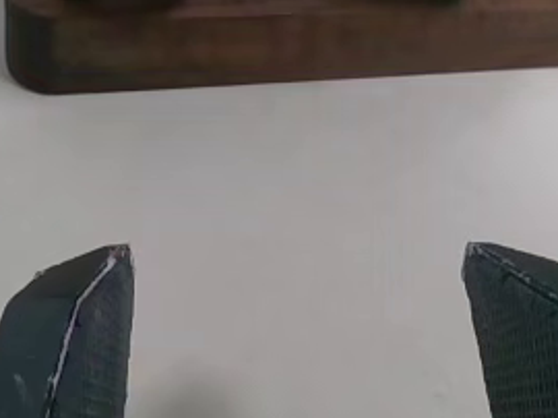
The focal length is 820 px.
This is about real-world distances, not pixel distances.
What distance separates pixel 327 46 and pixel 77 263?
0.121 metres

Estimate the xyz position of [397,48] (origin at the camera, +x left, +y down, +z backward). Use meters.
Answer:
(-0.030, -0.041, -0.211)

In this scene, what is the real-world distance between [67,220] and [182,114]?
0.044 meters

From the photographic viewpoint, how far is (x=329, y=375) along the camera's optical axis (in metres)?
0.138

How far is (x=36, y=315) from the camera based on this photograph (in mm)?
76

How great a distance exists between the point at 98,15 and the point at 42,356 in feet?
0.382

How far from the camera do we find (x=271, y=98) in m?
0.197

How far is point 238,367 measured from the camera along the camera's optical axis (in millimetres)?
135

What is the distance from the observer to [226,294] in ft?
0.481

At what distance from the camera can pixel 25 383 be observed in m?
0.068

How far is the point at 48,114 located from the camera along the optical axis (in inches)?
6.85

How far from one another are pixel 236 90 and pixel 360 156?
0.034m

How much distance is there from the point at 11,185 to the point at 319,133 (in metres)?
0.072

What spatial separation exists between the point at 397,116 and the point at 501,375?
0.114 meters

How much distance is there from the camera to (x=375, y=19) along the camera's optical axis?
201 millimetres

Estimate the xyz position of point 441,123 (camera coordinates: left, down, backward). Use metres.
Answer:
(-0.040, -0.021, -0.206)

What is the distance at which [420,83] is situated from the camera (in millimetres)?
217

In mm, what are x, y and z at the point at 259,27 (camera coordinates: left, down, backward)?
(5, -42, -188)
